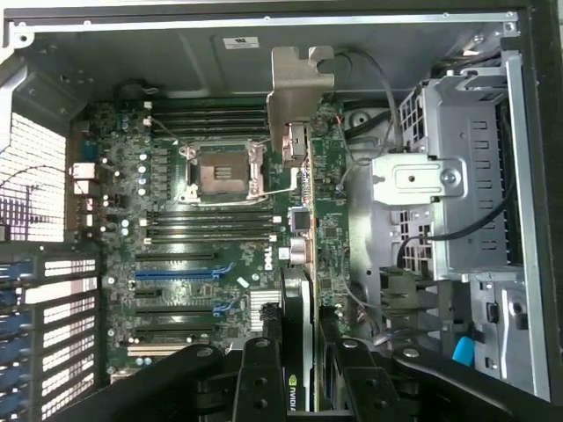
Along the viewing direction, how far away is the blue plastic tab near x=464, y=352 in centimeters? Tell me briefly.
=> About 29.2 cm.
